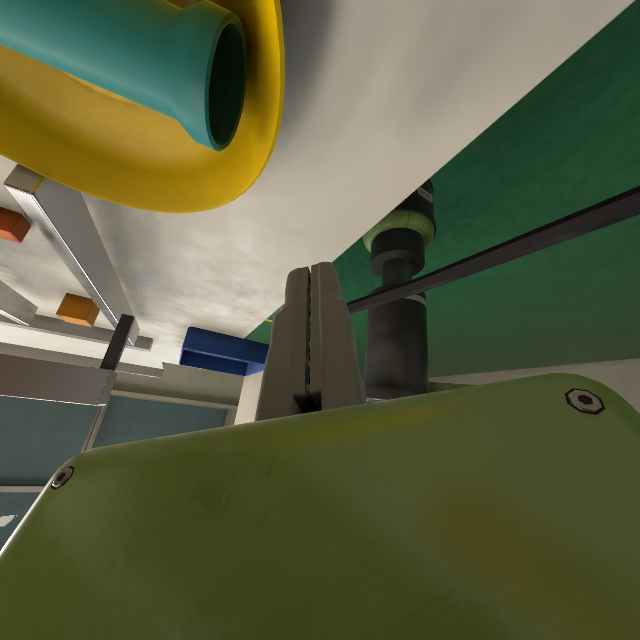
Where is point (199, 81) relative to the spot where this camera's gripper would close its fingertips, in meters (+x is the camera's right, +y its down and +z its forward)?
(-0.046, -0.066, -0.038)

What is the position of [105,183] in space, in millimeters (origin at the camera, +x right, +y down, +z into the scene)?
(-161, -102, 197)

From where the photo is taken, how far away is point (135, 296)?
527 mm

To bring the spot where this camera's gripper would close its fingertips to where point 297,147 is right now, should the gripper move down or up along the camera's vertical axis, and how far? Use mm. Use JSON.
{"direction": "up", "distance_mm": 100}

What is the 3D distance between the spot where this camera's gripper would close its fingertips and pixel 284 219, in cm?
15.1

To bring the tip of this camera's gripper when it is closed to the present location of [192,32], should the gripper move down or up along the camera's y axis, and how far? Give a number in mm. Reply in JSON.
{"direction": "up", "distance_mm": 79}

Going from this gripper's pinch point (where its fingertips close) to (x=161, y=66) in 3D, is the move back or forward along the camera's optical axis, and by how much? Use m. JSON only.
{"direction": "back", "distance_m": 0.036}

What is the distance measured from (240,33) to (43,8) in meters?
0.073

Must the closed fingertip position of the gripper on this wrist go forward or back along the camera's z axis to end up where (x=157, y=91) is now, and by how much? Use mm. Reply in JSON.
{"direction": "back", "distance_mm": 29}

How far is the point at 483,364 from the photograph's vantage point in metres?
3.669

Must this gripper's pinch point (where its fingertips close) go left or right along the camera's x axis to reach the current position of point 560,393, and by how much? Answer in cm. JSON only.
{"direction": "right", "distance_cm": 4.0}

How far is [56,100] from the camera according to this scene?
0.561 ft

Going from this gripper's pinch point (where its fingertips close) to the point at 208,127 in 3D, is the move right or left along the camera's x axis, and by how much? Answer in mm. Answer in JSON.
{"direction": "left", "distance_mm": 48}

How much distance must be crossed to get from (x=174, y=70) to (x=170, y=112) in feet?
0.074

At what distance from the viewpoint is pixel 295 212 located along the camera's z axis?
0.260 m

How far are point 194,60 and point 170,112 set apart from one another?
0.031 m

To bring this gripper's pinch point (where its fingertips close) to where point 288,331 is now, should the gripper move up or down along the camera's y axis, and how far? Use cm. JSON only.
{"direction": "down", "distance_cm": 3.3}

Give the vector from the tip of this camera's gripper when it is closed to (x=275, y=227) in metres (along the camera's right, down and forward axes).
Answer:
(-0.046, -0.071, 0.141)

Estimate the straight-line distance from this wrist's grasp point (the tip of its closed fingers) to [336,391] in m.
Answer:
0.091

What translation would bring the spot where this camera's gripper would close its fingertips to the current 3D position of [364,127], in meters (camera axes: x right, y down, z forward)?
(0.033, -0.101, 0.035)
